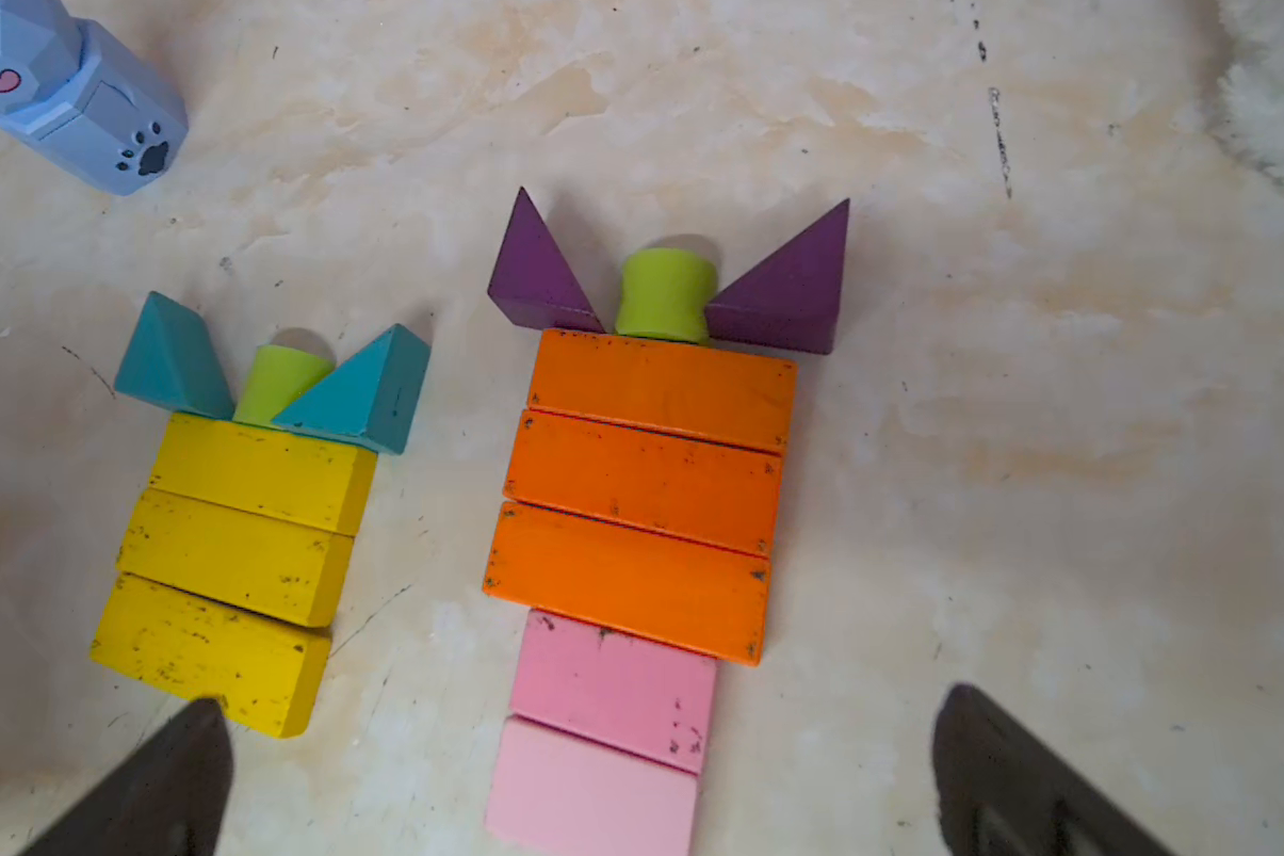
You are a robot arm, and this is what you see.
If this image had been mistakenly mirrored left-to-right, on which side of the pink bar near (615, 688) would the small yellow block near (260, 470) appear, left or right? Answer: right
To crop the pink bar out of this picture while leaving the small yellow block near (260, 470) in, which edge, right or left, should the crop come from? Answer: right
